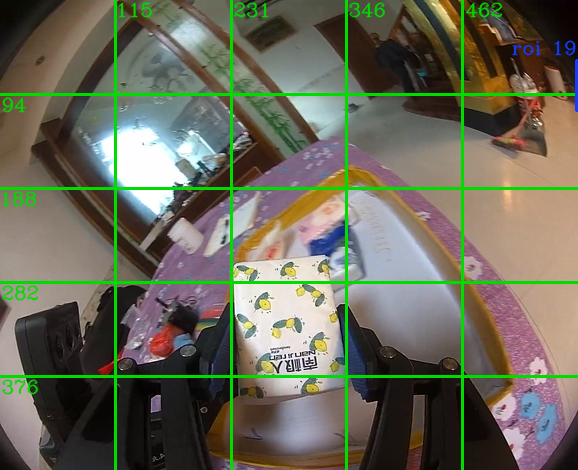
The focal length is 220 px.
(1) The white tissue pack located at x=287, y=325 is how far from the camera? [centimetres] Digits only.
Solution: 10.2
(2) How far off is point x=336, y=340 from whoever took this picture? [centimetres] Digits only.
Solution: 10.0
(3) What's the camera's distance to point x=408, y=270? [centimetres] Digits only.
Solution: 17.6
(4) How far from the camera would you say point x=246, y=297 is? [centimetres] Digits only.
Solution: 11.0
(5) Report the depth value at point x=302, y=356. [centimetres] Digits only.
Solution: 9.6
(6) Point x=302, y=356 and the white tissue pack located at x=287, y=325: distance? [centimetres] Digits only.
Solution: 1.7
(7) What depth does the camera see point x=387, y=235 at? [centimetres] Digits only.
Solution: 22.0
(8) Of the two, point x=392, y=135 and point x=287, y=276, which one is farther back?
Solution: point x=392, y=135
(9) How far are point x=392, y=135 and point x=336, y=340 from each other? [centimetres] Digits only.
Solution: 263.6
